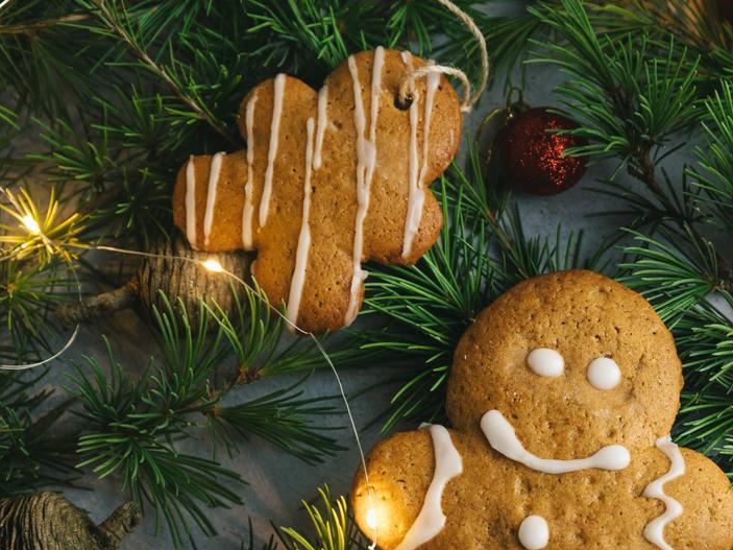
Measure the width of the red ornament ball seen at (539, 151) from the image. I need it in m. 0.022
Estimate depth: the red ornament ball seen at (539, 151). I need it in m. 0.395
